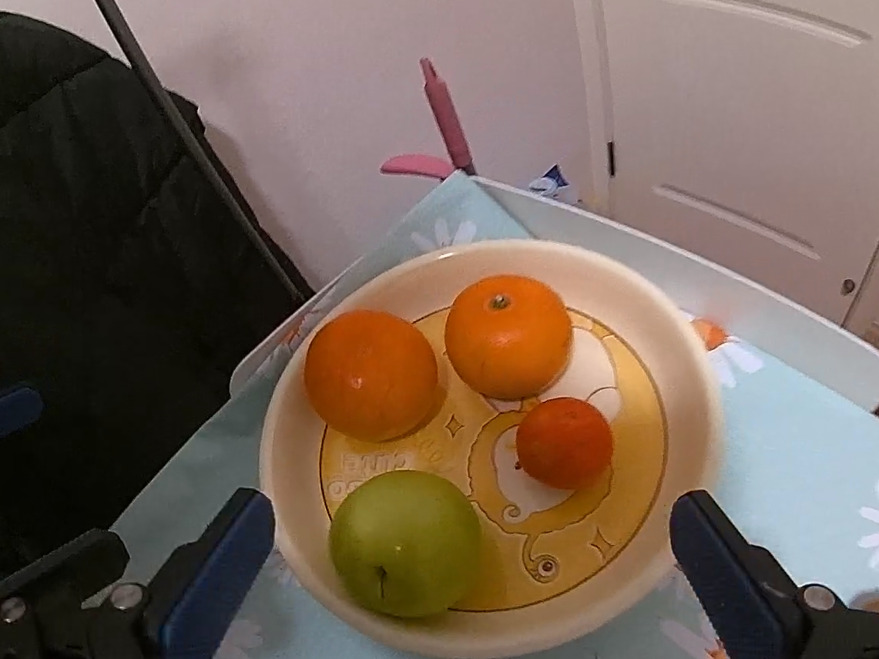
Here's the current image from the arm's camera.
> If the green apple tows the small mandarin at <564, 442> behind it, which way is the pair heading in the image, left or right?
left
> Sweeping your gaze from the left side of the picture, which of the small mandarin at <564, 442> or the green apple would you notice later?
the small mandarin
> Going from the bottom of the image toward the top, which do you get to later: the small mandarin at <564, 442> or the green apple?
the small mandarin
